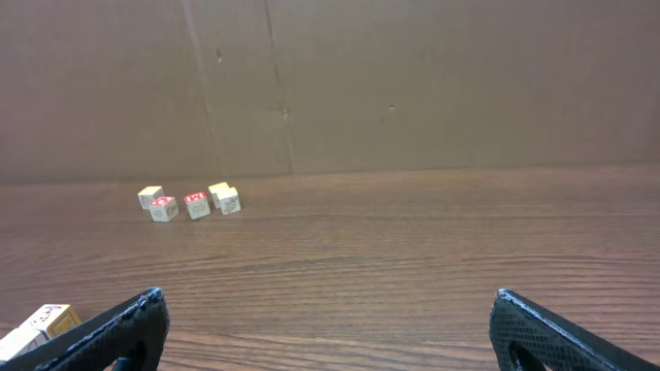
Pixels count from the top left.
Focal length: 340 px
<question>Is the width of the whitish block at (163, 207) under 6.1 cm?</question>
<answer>Yes</answer>
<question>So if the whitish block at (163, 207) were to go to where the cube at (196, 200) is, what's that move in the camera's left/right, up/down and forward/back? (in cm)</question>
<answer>5.3 cm right, 1.2 cm up, 0.2 cm back</answer>
